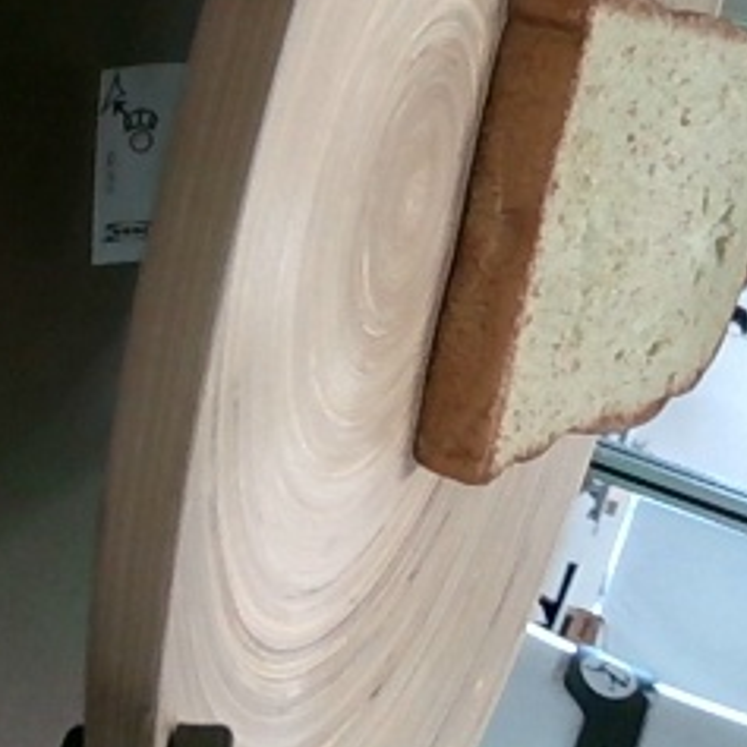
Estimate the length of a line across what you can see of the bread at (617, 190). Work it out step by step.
True size ~ 9.4 cm
Endpoints: (566, 432), (658, 3)
Apparent size = sqrt((658 - 566)**2 + (432 - 3)**2) = 439 px
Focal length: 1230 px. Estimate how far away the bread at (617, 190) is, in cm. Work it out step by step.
Distance = focal length * true size / apparent size = 1230 * 9.4 / 439 = 26.3 cm
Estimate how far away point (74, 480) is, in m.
0.229
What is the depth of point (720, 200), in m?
0.292
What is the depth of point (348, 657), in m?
0.247
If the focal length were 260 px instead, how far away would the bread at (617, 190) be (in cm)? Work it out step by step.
Distance = focal length * true size / apparent size = 260 * 9.4 / 439 = 5.6 cm
